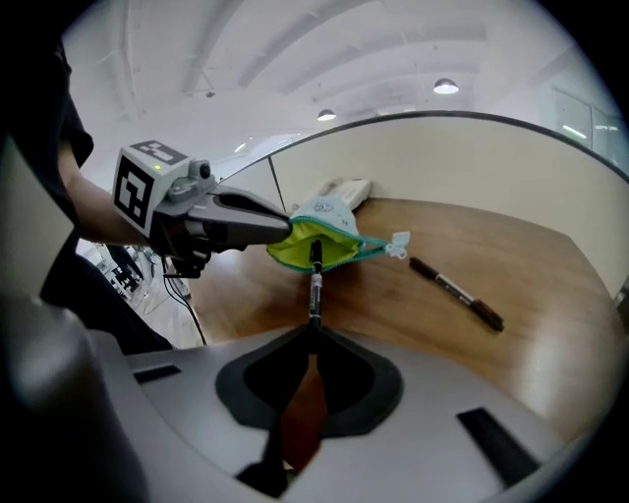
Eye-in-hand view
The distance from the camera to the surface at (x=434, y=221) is 28.8 cm.
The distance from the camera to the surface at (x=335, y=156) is 50.5 cm.
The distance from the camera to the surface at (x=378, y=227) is 31.8 cm.
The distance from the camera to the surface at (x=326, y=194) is 46.7 cm.
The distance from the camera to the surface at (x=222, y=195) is 15.0 cm.
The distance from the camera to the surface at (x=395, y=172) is 41.0 cm.
